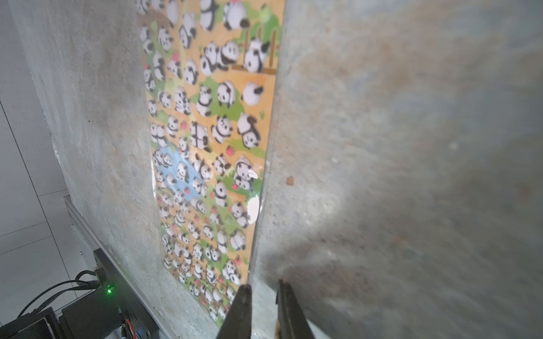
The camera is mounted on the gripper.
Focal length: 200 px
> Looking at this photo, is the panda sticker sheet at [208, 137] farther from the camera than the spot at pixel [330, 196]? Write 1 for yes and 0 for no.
1
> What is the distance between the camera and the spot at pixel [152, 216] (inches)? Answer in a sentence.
From the lens, the spot at pixel [152, 216] is about 7 in away.
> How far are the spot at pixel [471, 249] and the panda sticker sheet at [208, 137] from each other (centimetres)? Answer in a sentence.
Measured in 3D, the distance from the spot at pixel [471, 249] to the panda sticker sheet at [208, 137] is 10 cm.
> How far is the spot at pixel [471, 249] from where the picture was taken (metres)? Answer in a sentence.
From the lens, the spot at pixel [471, 249] is about 0.05 m away.
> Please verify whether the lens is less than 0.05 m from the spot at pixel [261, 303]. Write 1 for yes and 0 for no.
0
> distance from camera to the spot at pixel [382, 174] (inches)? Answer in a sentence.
The spot at pixel [382, 174] appears at a camera distance of 2 in.
